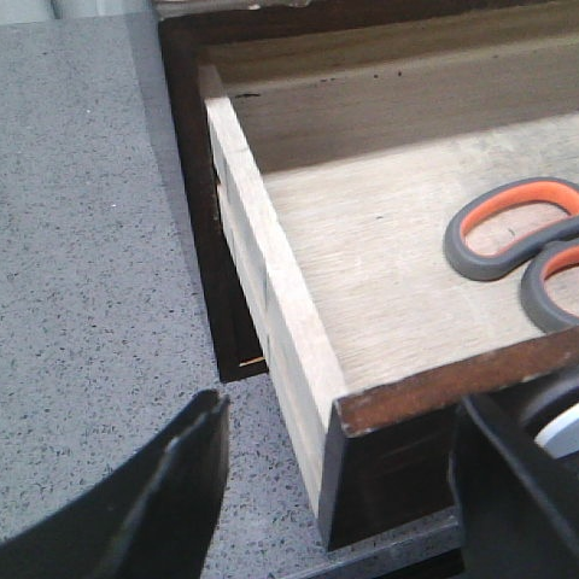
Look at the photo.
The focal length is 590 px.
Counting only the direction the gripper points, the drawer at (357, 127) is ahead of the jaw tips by 21.6 centimetres.
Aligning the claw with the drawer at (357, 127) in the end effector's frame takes 1.0 centimetres right and 3.1 centimetres up.
